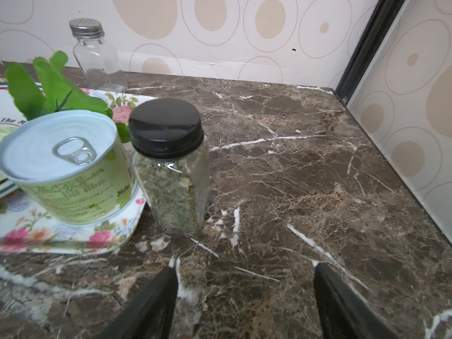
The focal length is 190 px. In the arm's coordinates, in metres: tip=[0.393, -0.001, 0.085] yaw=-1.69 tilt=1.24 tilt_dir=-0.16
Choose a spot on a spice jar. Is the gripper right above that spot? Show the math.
Spice jar: pixel (170, 164)
Where the gripper would land: (234, 308)
Error right in the image ≈ -0.048 m
Error up in the image ≈ 0.051 m
Image right, in the arm's axes = (cos(yaw), sin(yaw)) = (cos(-1.69), sin(-1.69)) = (-0.119, -0.993)
Image up, in the arm's axes = (-sin(yaw), cos(yaw)) = (0.993, -0.119)
Move = error right × image right + error up × image up = -0.048 × (-0.119, -0.993) + 0.051 × (0.993, -0.119) = (0.056, 0.042) m
Goal = tip + move = (0.393, -0.001) + (0.056, 0.042) = (0.449, 0.041) m
Distance to move = √(0.056² + 0.042²) = 0.070 m
Lined up (within 0.02 m)? 0.070 ≥ 0.02, so no
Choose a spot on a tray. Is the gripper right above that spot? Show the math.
Tray: pixel (62, 234)
Where the gripper would land: (234, 308)
Error right in the image ≈ -0.149 m
Error up in the image ≈ 0.044 m
Image right, in the arm's axes = (cos(yaw), sin(yaw)) = (cos(-1.69), sin(-1.69)) = (-0.119, -0.993)
Image up, in the arm's axes = (-sin(yaw), cos(yaw)) = (0.993, -0.119)
Move = error right × image right + error up × image up = -0.149 × (-0.119, -0.993) + 0.044 × (0.993, -0.119) = (0.061, 0.143) m
Goal = tip + move = (0.393, -0.001) + (0.061, 0.143) = (0.454, 0.142) m
Distance to move = √(0.061² + 0.143²) = 0.155 m
Lined up (within 0.02 m)? 0.155 ≥ 0.02, so no
